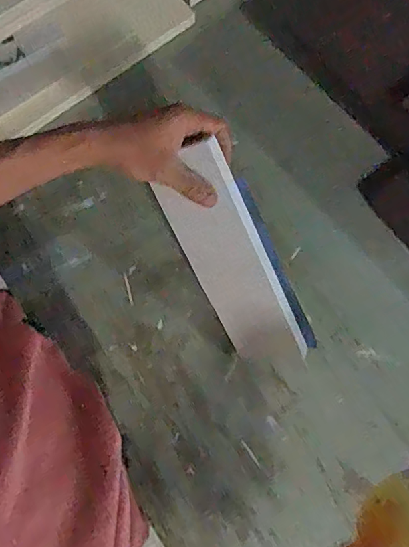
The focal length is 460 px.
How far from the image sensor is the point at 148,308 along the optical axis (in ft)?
1.930

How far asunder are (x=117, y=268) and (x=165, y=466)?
24.0 cm

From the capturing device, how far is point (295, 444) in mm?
584

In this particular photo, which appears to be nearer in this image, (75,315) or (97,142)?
(97,142)

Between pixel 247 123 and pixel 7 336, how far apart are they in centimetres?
43.2

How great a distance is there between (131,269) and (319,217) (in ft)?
0.849

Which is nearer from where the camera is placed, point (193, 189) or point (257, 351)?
point (193, 189)

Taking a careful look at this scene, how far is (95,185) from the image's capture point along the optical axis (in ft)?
1.941

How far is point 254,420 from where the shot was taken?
59.0cm

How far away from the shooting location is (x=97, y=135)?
15.56 inches

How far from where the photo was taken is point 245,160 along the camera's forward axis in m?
0.635

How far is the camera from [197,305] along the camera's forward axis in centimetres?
58.9

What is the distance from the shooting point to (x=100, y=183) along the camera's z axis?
59.2 centimetres

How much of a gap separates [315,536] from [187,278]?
31.7 cm

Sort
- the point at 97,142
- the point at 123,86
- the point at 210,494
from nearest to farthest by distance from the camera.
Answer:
1. the point at 97,142
2. the point at 210,494
3. the point at 123,86

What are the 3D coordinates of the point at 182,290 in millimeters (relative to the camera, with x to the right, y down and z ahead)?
(-29, 18, 591)

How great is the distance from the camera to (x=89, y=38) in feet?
1.895

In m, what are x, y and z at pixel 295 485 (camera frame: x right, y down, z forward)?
(0.102, 0.239, 0.579)

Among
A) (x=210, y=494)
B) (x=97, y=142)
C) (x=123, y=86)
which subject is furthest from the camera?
(x=123, y=86)

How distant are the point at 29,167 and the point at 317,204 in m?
0.390

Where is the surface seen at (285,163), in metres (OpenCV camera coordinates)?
(0.112, -0.155, 0.636)

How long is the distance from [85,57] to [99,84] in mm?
41

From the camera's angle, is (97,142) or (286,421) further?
(286,421)
